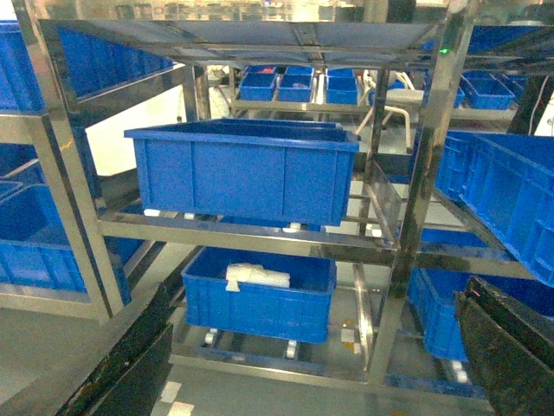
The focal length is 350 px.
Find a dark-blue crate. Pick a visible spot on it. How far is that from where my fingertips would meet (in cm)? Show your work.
Where the fingertips would meet: at (315, 295), depth ≈ 10.0 cm
Dark-blue crate: at (201, 168), depth ≈ 71.2 cm
Forward = object depth - fingertip depth = 71.2 - 10.0 = 61.2 cm
Right of the fingertips ≈ -17.9 cm
Down from the fingertips ≈ -12.0 cm
Total distance = √(forward² + right² + down²) = √(61.2² + (-17.9)² + (-12.0)²) = 64.9 cm
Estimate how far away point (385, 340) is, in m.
0.789
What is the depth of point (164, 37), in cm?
71.2
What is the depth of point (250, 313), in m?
0.978
